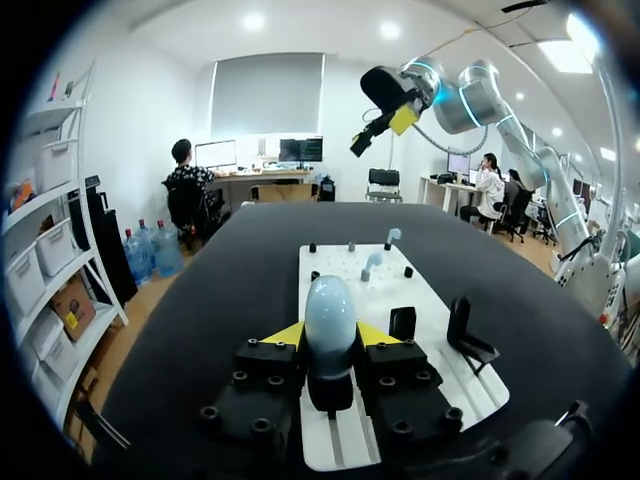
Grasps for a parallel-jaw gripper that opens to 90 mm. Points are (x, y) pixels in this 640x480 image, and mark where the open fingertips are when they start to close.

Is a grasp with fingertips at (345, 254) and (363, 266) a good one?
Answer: No

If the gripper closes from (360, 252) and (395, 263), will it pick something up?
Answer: No

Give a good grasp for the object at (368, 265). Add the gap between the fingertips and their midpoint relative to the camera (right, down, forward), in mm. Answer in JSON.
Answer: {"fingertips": [[361, 264], [380, 282]], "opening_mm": 47, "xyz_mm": [50, 36, 257]}

